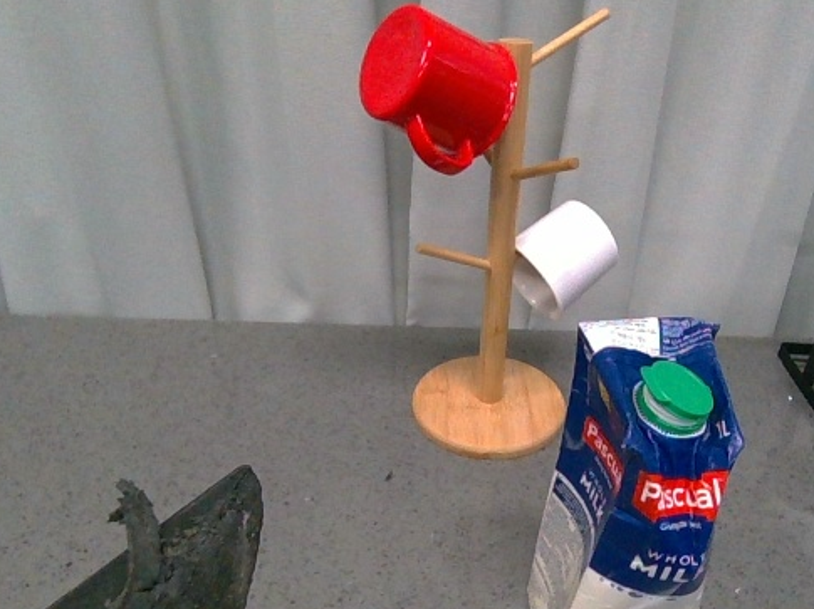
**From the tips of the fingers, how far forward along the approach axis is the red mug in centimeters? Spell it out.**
Thirty-two centimetres.

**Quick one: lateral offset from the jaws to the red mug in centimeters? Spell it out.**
Three centimetres left.

